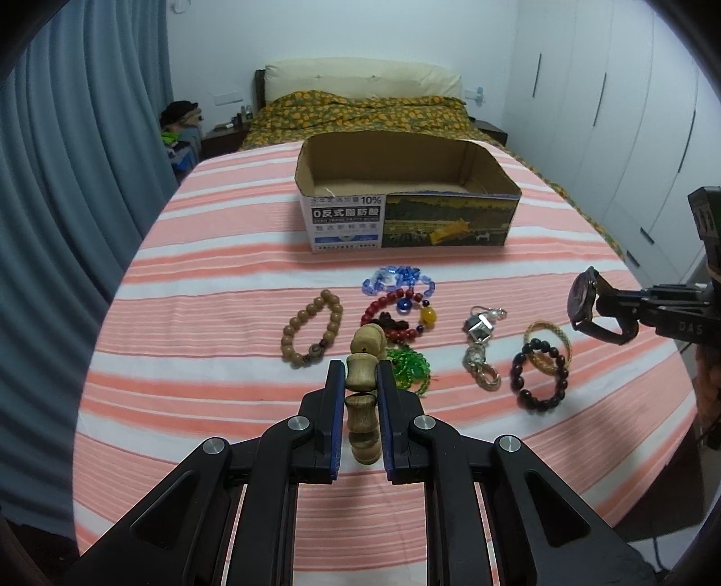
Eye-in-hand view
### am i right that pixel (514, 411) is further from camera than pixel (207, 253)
Nope.

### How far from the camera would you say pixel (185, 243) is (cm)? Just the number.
35.5

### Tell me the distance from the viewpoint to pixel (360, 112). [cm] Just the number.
171.9

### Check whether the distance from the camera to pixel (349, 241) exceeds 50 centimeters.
Nope.

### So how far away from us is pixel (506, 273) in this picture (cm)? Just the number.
32.5

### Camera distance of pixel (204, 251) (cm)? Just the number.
34.1

